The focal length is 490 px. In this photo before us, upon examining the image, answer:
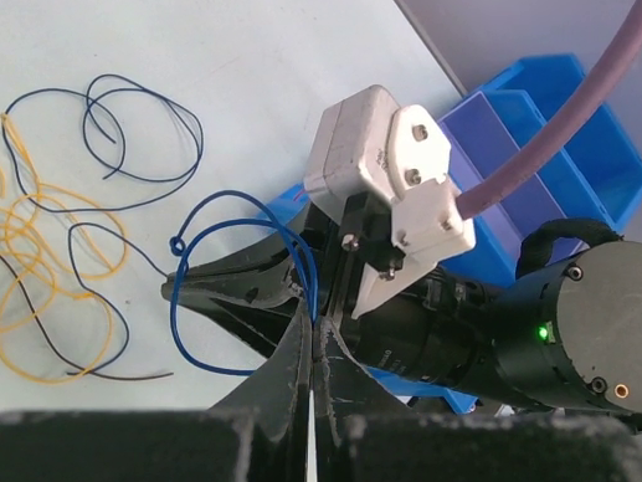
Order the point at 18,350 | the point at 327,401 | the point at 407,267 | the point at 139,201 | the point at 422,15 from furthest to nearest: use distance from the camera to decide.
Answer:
the point at 422,15, the point at 139,201, the point at 18,350, the point at 407,267, the point at 327,401

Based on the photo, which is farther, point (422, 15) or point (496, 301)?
point (422, 15)

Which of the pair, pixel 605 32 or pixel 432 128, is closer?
pixel 432 128

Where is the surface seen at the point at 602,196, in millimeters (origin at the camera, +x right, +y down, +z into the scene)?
(385, -60, 665)

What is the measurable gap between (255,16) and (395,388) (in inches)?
16.97

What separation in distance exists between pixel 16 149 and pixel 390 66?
44.3 cm

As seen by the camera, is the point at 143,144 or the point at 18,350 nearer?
the point at 18,350

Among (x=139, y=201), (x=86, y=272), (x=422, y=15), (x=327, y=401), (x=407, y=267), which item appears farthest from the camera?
(x=422, y=15)

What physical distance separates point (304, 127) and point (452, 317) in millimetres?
372

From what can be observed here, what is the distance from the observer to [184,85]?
1.610 feet

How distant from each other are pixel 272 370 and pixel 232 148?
1.385 feet

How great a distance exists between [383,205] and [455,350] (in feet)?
0.318

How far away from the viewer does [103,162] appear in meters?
0.428

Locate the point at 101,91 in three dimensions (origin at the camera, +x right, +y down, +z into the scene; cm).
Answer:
(-20.2, -13.7, 44.9)

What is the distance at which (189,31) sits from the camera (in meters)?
0.513

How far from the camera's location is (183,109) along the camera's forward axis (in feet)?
1.581

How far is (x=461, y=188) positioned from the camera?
620 millimetres

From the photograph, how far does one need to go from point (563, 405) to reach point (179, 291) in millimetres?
192

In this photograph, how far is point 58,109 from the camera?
426 mm

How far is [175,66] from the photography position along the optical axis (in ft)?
1.616

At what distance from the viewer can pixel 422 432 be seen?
33 mm

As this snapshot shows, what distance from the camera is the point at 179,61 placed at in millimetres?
497

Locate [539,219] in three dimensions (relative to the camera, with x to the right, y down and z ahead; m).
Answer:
(0.277, -0.027, 0.617)
